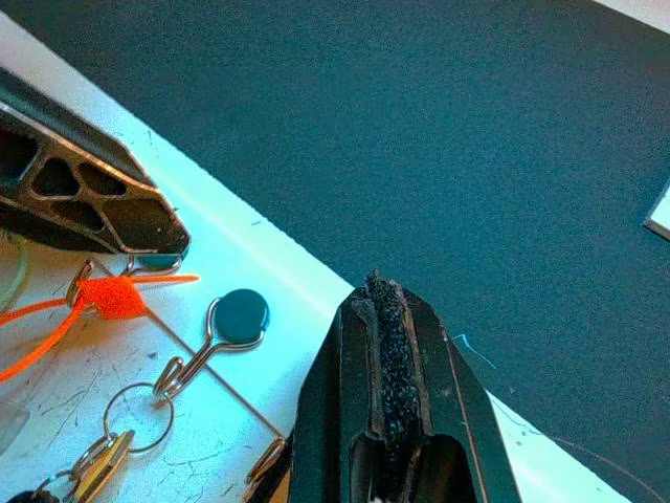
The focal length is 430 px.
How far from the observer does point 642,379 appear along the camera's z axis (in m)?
0.169

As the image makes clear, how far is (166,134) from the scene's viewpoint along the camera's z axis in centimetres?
21.9

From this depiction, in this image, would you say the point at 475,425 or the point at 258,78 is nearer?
the point at 475,425

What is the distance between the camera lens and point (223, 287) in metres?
0.175

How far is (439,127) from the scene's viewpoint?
0.750 ft

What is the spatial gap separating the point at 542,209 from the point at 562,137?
0.051 metres

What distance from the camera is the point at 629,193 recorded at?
21.3cm

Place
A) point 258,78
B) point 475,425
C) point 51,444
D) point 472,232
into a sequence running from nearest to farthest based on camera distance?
point 475,425 → point 51,444 → point 472,232 → point 258,78

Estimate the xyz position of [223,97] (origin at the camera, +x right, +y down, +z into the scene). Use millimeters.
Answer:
(-61, -81, 233)

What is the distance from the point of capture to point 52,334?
0.150 meters

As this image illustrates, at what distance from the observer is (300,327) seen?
16.9 cm

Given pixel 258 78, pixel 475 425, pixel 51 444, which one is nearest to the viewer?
pixel 475 425

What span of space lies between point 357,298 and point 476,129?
16.9 cm

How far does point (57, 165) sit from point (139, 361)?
91 millimetres

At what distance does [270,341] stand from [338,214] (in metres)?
0.069

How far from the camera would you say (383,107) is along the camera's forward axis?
0.234m

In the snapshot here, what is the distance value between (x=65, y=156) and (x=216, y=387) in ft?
0.320

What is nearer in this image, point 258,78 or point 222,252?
point 222,252

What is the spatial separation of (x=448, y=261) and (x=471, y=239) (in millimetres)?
17

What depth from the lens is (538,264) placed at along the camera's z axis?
19.3 cm

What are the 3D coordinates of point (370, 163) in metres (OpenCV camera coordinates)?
(0.018, -0.041, 0.215)

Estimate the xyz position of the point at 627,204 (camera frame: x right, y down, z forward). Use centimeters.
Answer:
(14.5, -2.0, 21.0)
